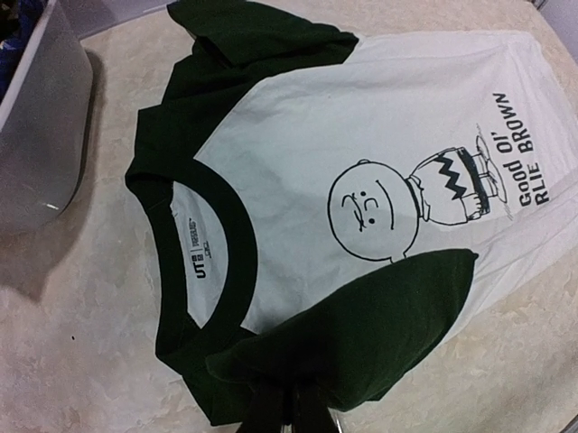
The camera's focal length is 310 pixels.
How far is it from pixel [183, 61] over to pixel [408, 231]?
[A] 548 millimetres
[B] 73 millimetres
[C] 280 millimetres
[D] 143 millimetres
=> [C]
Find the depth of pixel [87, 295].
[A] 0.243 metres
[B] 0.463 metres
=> [A]
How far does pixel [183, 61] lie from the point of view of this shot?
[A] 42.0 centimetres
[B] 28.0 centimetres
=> [B]
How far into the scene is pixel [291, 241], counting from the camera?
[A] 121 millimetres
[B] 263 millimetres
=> [B]
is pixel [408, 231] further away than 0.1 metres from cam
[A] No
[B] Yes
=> [B]
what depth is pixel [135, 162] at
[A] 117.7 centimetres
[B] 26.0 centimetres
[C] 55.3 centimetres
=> [B]
